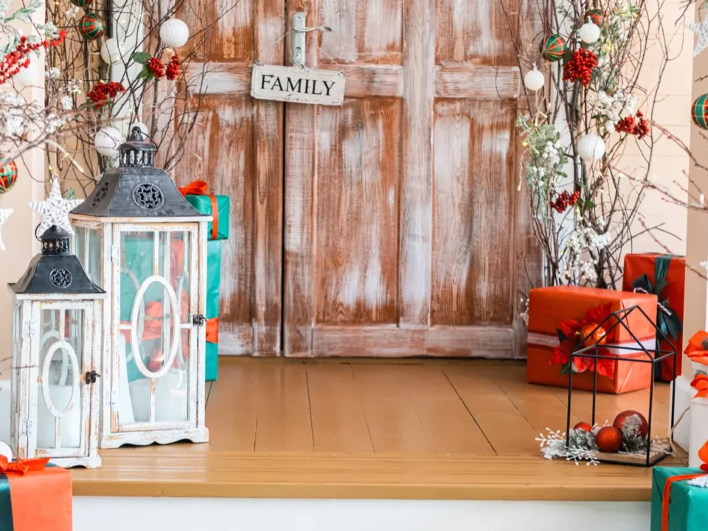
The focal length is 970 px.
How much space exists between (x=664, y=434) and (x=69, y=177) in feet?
7.62

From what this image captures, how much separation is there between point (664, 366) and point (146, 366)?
1990mm

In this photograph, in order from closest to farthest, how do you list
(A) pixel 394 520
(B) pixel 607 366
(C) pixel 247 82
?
1. (A) pixel 394 520
2. (B) pixel 607 366
3. (C) pixel 247 82

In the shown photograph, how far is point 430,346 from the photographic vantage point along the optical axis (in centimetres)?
388

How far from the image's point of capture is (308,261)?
383 cm

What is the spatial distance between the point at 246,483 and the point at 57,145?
0.94 meters

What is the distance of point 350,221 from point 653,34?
141 centimetres

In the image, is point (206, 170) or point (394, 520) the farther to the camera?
point (206, 170)

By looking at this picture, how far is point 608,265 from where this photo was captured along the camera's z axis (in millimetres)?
3653

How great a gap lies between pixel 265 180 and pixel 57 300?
1645 millimetres

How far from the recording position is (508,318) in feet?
12.8

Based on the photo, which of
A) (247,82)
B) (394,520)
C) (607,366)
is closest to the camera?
(394,520)

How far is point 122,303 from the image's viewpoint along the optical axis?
248cm

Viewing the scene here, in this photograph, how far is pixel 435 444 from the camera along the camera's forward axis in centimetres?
261

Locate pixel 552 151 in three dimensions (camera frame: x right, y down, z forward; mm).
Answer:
(712, -410, 3523)

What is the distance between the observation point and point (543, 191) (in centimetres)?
359

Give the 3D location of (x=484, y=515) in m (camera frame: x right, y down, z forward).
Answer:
(0.30, 0.58, 2.25)

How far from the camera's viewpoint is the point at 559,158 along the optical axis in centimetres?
356

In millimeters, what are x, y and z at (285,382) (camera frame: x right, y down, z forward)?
(-242, 410, 3413)

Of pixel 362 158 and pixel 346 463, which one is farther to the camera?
pixel 362 158

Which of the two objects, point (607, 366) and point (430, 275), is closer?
point (607, 366)

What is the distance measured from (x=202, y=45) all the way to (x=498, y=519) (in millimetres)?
2249

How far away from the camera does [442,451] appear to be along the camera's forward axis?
99.8 inches
